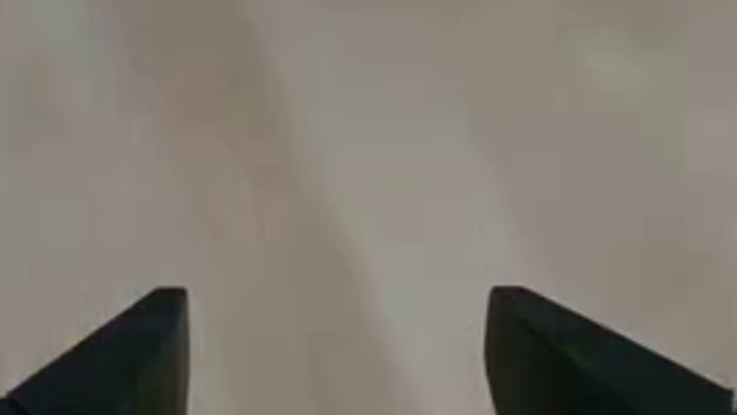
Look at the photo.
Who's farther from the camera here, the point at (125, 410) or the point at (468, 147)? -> As for the point at (125, 410) and the point at (468, 147), the farther away is the point at (468, 147).
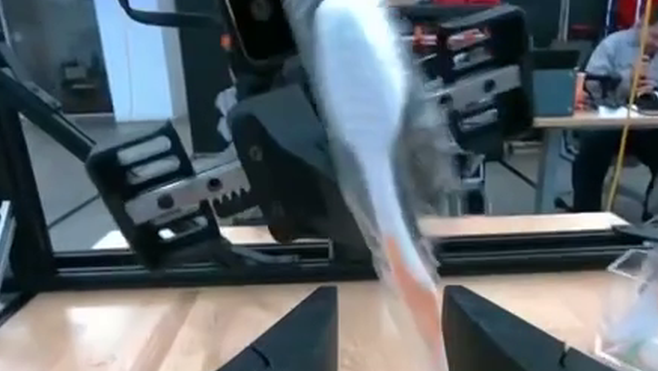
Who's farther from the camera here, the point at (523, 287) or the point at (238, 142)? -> As for the point at (523, 287) and the point at (238, 142), the farther away is the point at (523, 287).
